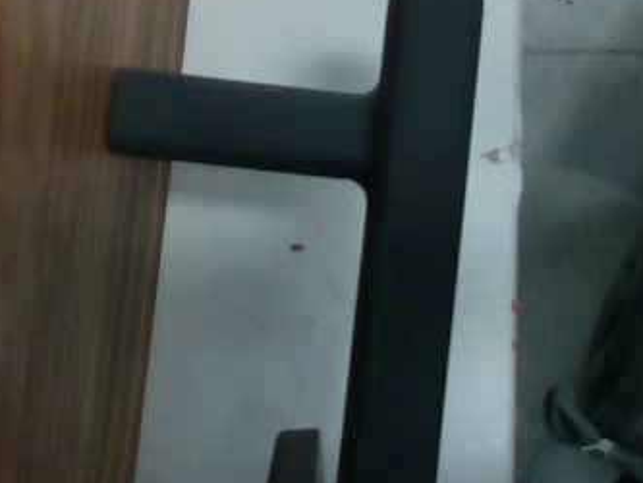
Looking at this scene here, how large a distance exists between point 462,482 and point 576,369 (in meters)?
0.55

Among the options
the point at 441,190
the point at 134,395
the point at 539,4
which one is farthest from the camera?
the point at 539,4

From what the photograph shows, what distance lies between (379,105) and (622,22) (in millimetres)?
660

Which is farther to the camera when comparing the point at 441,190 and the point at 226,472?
the point at 226,472

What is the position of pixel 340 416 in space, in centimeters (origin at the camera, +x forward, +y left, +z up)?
(23.4, -0.4, -3.5)

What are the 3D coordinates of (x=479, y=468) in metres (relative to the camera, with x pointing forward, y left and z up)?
(0.230, -0.032, -0.045)

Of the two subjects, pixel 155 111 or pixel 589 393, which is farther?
pixel 589 393

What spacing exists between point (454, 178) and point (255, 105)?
0.03m

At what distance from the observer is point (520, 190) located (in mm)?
238

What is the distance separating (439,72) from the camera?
178 mm

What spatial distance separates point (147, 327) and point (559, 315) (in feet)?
1.86

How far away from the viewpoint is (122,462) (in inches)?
9.03

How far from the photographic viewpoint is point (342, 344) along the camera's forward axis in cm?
23.6

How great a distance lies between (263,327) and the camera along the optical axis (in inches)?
9.38

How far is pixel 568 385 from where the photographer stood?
742 mm

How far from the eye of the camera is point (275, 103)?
7.12 inches

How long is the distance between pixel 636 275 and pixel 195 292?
1.617 ft

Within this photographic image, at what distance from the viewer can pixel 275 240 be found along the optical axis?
0.789 feet

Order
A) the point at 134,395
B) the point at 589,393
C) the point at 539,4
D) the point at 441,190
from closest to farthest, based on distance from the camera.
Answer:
the point at 441,190
the point at 134,395
the point at 589,393
the point at 539,4

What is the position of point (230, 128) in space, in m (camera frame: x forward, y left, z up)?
(0.179, 0.014, 0.017)

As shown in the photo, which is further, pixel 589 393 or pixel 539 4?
pixel 539 4

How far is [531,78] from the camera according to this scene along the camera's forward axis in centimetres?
79.1

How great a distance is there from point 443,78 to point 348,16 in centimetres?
7.2
